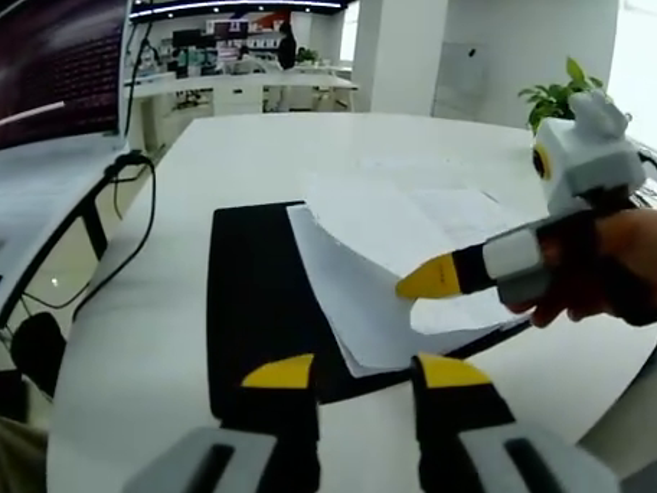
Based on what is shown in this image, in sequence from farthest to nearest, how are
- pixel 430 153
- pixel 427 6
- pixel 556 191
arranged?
pixel 427 6 → pixel 430 153 → pixel 556 191

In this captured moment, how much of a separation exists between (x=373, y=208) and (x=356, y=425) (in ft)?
1.06

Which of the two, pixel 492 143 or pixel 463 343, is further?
pixel 492 143

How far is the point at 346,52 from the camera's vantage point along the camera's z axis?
5.70 m

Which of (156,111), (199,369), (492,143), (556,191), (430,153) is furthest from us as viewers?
(156,111)

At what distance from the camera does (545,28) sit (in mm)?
1763

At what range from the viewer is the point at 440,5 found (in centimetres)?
218.5

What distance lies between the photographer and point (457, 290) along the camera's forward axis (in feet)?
0.57

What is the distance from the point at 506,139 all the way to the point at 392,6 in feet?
6.98

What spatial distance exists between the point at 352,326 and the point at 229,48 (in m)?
5.14

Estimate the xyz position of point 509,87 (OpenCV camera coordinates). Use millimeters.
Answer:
(1840, -1633, 2400)

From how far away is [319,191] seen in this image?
1.631 feet

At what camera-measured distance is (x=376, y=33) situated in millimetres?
2333

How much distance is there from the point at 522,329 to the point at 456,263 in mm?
174

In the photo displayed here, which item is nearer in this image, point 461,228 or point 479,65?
point 461,228

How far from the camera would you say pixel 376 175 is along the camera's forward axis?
1.888ft

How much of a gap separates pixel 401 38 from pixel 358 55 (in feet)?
1.83

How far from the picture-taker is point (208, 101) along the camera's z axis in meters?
4.77

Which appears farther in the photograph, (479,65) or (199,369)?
(479,65)

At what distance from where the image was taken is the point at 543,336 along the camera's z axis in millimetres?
252

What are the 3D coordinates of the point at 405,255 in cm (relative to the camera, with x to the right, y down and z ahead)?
(9.2, 1.2, 35.6)

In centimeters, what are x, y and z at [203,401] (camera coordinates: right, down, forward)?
(-10.2, 12.4, 20.4)

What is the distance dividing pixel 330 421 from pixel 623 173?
0.848 ft
